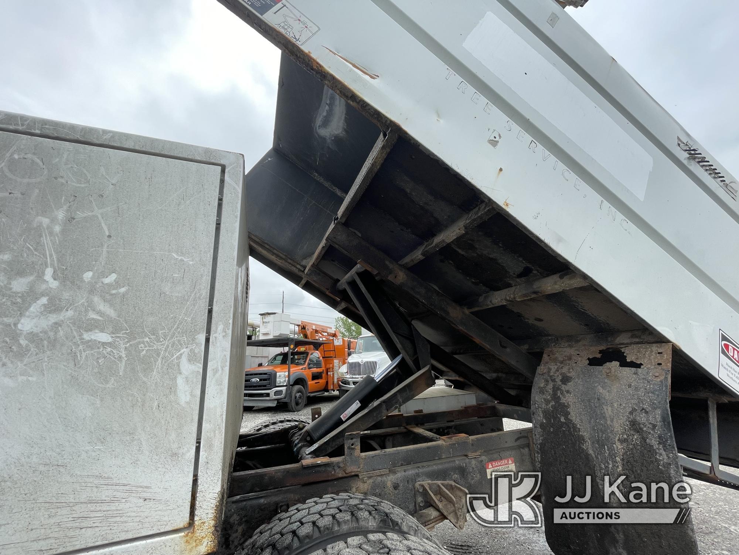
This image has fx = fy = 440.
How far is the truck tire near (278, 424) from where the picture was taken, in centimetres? 297.7 centimetres
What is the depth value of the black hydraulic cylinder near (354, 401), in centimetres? 253.3 centimetres
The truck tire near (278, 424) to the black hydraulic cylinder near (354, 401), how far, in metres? 0.745 metres
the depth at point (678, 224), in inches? 64.7 inches
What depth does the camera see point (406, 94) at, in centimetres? 139.2 centimetres
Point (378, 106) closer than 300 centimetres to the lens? yes
